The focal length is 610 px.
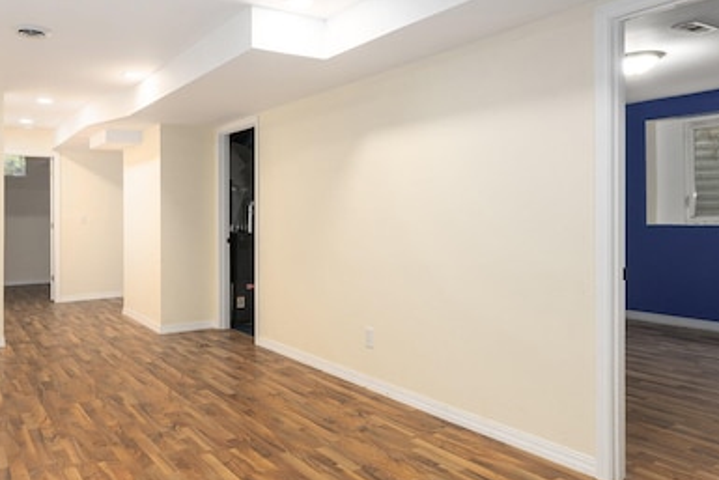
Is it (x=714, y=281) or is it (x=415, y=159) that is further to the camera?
(x=714, y=281)

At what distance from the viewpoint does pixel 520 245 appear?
3346 mm

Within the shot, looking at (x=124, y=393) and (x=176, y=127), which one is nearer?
(x=124, y=393)

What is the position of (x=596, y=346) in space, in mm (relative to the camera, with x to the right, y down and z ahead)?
(1088, 494, 3005)

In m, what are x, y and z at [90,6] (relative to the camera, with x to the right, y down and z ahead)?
(-1.56, -1.36, 3.35)

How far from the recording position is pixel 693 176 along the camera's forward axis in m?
7.06

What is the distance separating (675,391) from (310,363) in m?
2.59

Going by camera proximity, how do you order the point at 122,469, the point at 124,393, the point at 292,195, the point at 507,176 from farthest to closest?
1. the point at 292,195
2. the point at 124,393
3. the point at 507,176
4. the point at 122,469

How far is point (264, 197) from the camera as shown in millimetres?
5625

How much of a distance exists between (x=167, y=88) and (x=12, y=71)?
1.37 metres

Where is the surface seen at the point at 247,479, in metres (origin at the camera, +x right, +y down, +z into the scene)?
(-0.52, 1.10, 2.78)

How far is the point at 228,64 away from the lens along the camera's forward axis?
379 cm

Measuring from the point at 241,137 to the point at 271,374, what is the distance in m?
3.00

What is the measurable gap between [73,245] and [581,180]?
731 centimetres

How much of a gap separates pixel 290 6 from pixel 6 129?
622 centimetres

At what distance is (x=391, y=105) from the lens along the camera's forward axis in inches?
163

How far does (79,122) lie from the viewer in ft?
21.9

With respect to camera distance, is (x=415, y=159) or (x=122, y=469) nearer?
(x=122, y=469)

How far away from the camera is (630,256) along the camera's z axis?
731 centimetres

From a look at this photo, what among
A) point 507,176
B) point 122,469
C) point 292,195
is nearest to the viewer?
point 122,469

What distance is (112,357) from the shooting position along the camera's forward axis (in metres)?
5.06

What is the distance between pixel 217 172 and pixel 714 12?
14.5 feet

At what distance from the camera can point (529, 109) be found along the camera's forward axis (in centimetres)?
327
